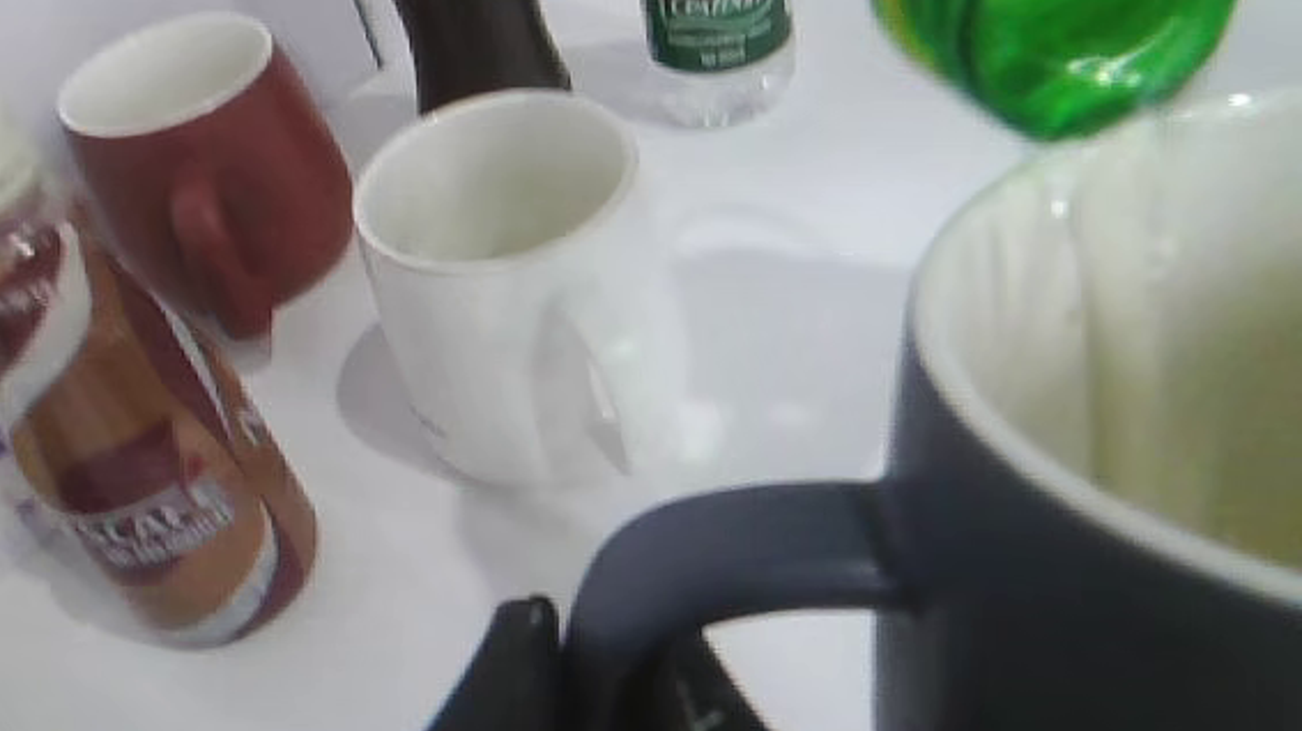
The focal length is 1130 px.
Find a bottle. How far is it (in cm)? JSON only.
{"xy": [139, 437], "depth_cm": 27.4}
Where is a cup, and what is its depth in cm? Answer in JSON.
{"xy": [205, 150], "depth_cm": 38.6}
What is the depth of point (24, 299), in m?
0.25
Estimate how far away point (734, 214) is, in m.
0.42
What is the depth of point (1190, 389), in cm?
12.0
